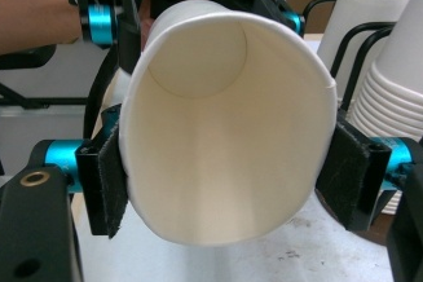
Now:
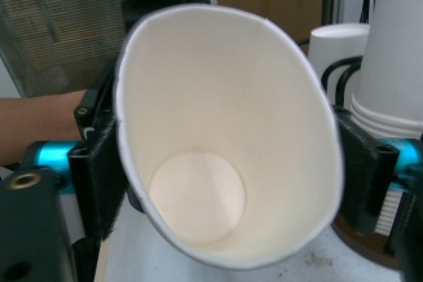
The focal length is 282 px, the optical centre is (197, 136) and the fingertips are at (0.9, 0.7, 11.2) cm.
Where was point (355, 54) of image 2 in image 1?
[386, 19]
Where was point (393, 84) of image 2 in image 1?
out of view
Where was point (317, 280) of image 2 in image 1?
[293, 237]
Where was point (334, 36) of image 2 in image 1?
out of view
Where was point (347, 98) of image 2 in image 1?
[366, 65]
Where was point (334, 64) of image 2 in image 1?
[360, 25]
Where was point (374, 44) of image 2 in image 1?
[412, 13]
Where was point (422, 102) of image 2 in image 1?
out of view
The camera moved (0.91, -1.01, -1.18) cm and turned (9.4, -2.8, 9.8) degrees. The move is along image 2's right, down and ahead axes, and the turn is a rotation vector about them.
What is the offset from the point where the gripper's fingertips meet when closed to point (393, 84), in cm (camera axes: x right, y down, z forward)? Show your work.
Match in image 1: out of view, so can't triangulate
Estimated depth ≈ 17.0 cm
Right of the camera ≈ 12.0 cm
Down from the camera ≈ -3.2 cm
Offset = (right, down, depth) - fingertips = (12.0, -3.2, 17.0) - (0.9, 0.7, 11.2) = (11.1, -3.9, 5.8) cm
Between the fingers? no
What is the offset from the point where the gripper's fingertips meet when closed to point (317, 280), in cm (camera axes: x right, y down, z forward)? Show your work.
Match in image 1: (293, 237)
Lens distortion: small
With the camera's turn undone = (293, 237) rotated by (-9.4, 2.8, -9.8) degrees = (338, 274)
Shift in x = 338 - 317 = 21 px
Pixels from centre = 338 - 197 = 141 px
Depth = (focal length * move right - pixels from centre * move ahead) / shift = (282 * 0.91 - 141 * (-1.18)) / 21 = (256.62 - (-166.38)) / 21 = 423 / 21 = 20.1 cm
Right of the camera = (x - centre x) * depth / focal length = (317 - 197) * 20.1 / 282 = 8.6 cm
Down from the camera = (y - centre y) * depth / focal length = (280 - 136) * 20.1 / 282 = 10.3 cm
Offset = (right, down, depth) - fingertips = (8.6, 10.3, 20.1) - (0.9, 0.7, 11.2) = (7.7, 9.6, 8.9) cm
Between the fingers? no
